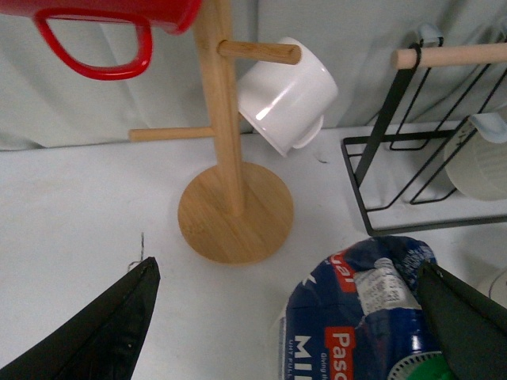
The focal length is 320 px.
1. Moving at the same steady speed straight from the camera, which could the gripper reach last, the red mug or the cup?
The cup
2. When laying out callouts, which side of the red mug, right or left, is nearer the gripper?
Right
3. If a divider were set up midway between the cup and the red mug, which compartment would the red mug end up in, from the camera's view: right or left?
Left
